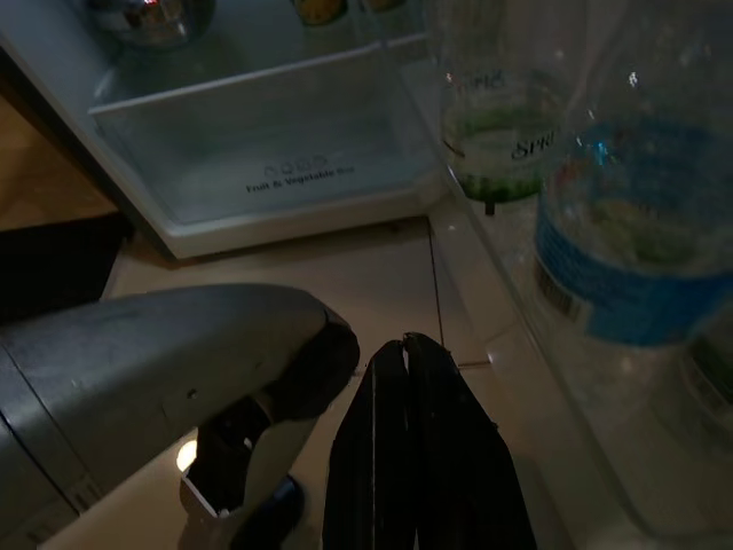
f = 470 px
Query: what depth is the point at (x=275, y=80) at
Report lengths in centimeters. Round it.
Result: around 55 cm
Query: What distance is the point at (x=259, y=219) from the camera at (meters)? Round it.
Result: around 0.71 m
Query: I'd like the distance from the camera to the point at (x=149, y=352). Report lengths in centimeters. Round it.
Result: around 23 cm
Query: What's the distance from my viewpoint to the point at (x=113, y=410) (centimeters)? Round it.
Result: around 21 cm
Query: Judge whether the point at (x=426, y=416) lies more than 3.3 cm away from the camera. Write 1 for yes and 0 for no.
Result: 1
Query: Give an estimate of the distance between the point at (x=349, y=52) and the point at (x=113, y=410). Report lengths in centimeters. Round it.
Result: around 45 cm
